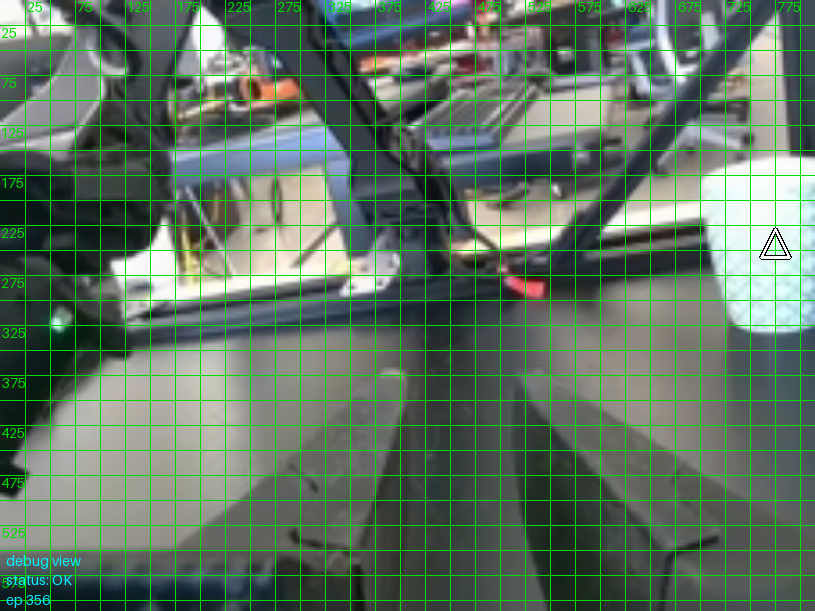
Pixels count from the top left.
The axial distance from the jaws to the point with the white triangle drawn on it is 14.1 in.
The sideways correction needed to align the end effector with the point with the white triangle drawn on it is 9.3 in to the right.
